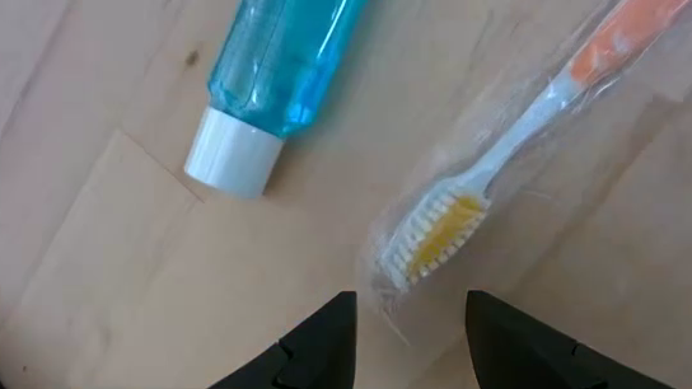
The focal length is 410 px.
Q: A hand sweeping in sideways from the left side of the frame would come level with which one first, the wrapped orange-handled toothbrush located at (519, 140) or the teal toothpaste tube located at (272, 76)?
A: the teal toothpaste tube
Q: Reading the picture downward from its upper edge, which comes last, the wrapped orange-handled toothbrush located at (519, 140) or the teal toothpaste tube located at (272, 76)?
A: the wrapped orange-handled toothbrush
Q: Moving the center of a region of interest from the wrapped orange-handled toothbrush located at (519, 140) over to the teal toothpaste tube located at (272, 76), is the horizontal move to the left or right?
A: left
